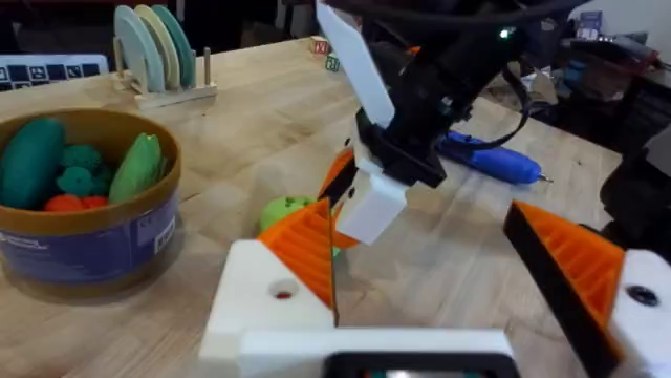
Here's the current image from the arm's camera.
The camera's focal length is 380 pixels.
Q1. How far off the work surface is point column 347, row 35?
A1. 21.6 cm.

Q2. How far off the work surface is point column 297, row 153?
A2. 0.0 cm.

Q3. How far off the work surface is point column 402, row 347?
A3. 21.9 cm.

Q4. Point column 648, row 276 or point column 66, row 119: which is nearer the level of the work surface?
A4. Point column 66, row 119.

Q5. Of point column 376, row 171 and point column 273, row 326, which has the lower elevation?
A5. Point column 376, row 171.

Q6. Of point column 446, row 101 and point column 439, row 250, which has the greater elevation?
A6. Point column 446, row 101.

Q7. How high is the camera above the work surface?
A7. 27.6 cm.

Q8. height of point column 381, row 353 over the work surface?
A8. 21.8 cm.

